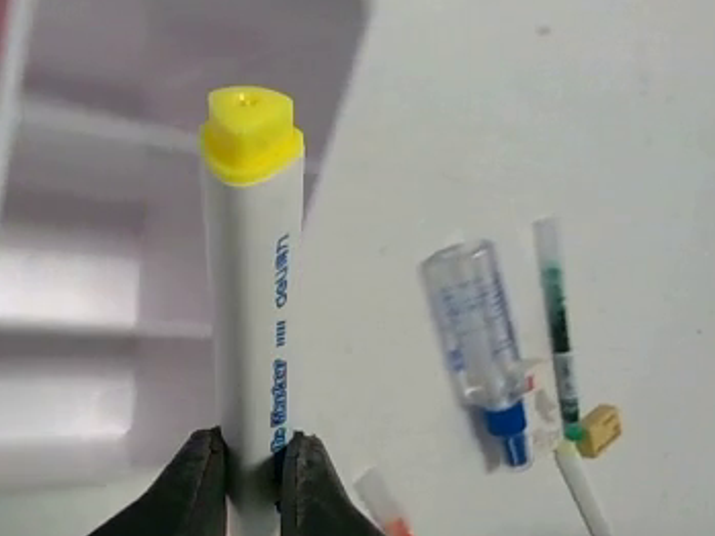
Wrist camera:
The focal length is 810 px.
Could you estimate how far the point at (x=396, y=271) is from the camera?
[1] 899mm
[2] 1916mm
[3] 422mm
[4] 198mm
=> [3]
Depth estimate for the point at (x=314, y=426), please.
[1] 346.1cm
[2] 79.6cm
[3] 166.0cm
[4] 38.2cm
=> [4]
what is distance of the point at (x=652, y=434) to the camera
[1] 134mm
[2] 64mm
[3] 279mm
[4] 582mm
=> [4]
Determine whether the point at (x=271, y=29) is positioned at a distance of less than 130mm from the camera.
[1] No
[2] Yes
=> [1]
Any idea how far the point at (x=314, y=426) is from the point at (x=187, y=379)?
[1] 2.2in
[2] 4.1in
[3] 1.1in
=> [2]
